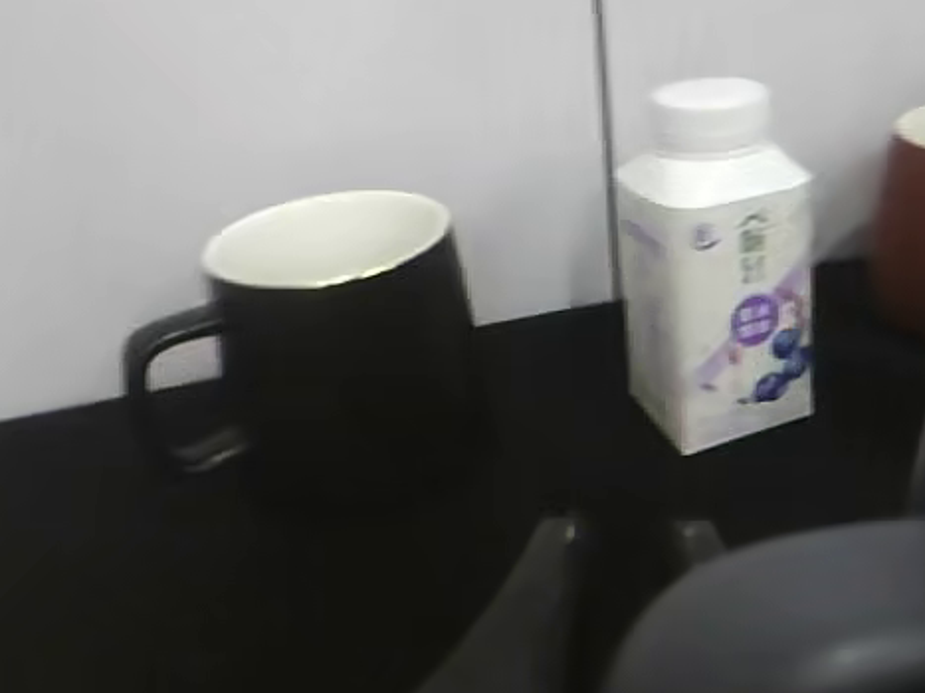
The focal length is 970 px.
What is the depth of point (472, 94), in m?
0.40
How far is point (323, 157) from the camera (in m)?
0.39
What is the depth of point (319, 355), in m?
0.30
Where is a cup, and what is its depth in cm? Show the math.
Pixel: (335, 313)
Edges: (125, 377), (471, 333)
Size in the image = √((471 − 125)² + (377 − 333)²) = 349 px
Actual size ≈ 10.7 cm
Depth = focal length × actual size / size in the image = 970 × 10.7 / 349 = 29.7 cm
